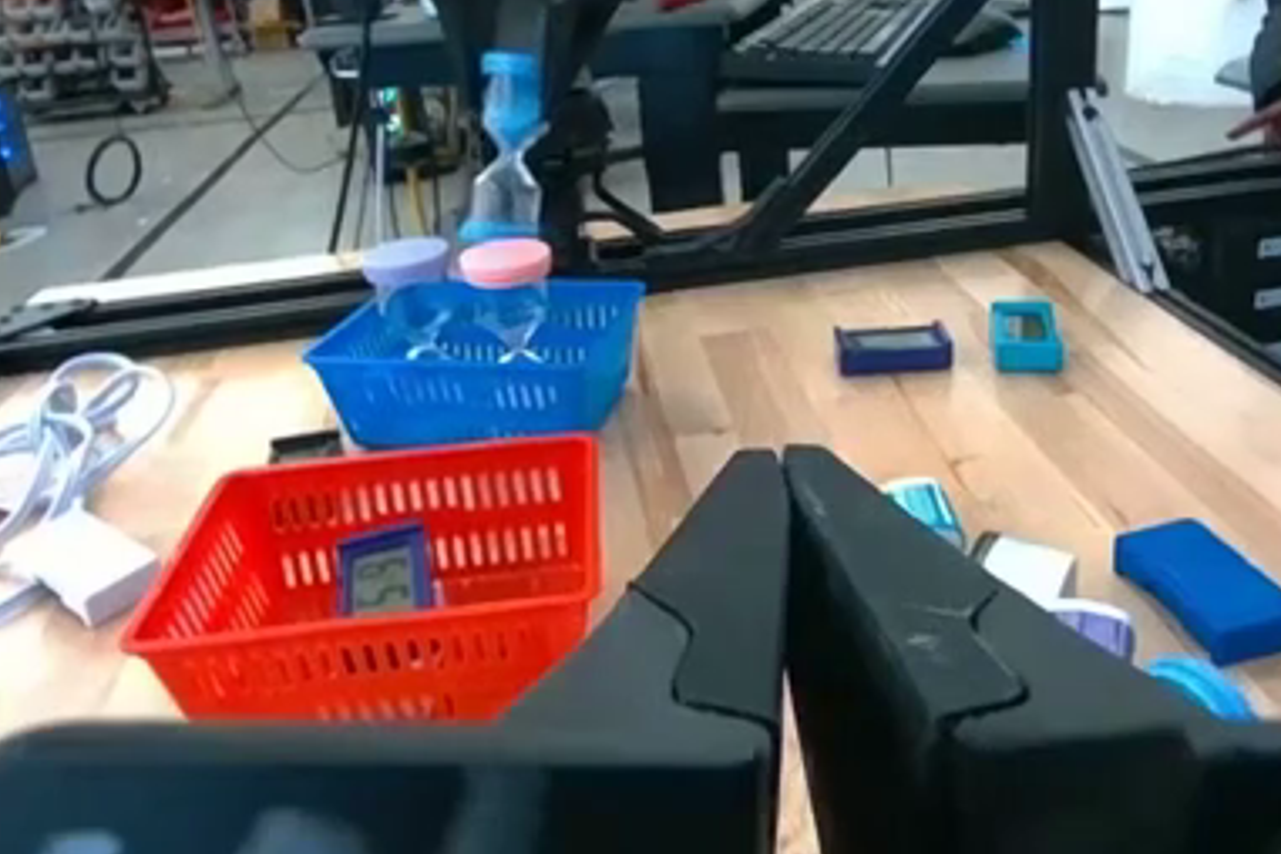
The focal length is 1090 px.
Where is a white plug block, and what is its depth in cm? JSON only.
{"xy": [79, 556], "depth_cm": 46.3}
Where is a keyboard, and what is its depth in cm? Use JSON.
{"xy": [832, 38], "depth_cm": 108.1}
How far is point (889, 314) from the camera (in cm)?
67.9
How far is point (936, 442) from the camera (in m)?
0.527
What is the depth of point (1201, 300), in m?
0.801
